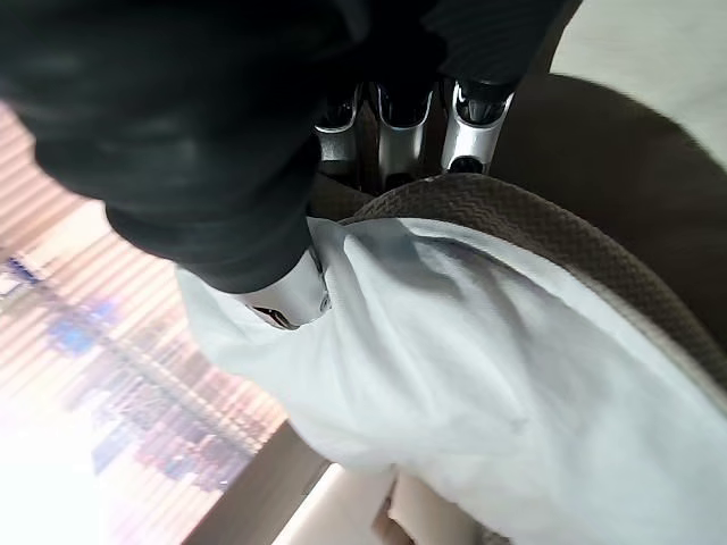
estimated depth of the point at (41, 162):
6 cm
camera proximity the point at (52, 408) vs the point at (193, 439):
the point at (52, 408)
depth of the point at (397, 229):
10 cm
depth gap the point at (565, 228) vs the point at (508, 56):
2 cm
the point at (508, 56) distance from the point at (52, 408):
116 cm
